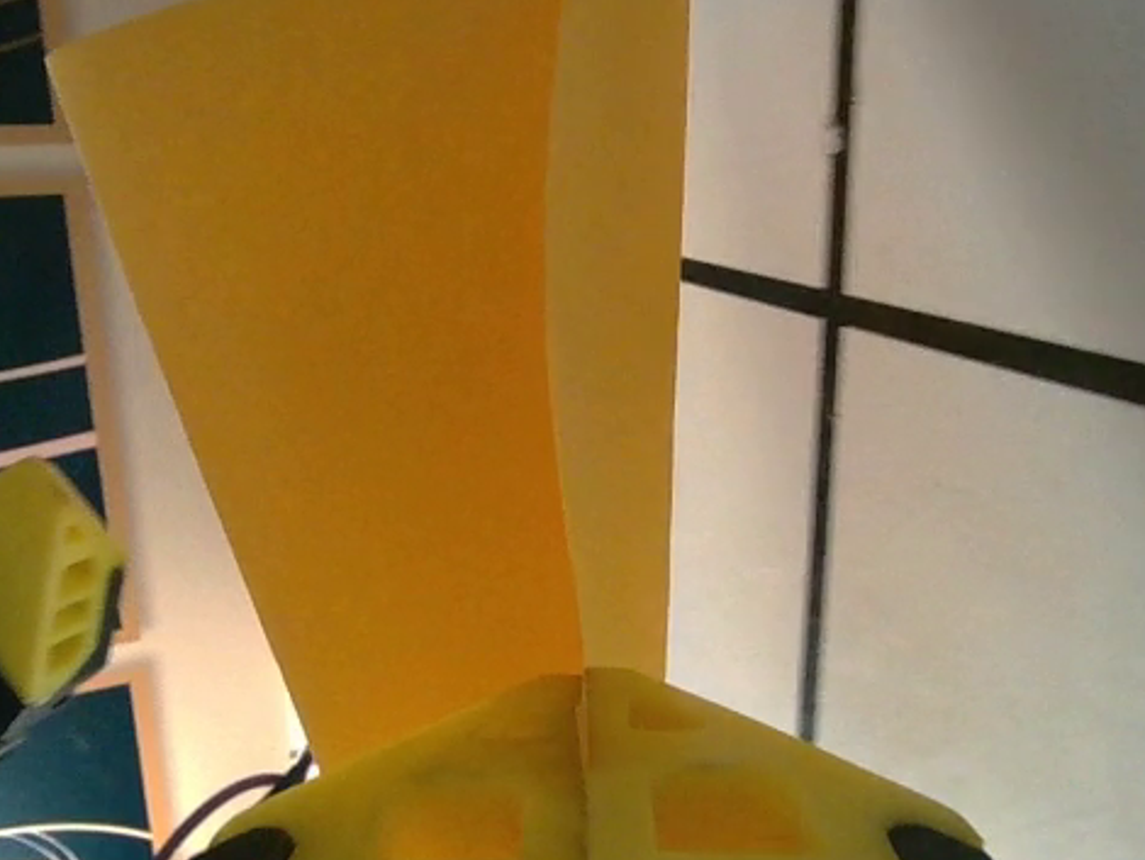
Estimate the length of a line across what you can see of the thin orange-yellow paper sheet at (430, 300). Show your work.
Actual span: about 6.3 cm
Opposite edges: (175, 397), (679, 207)
Apparent span = sqrt((679 - 175)^2 + (397 - 207)^2) = 539 px
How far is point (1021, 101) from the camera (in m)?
0.093
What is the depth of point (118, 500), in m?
0.654
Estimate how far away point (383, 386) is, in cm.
11.0
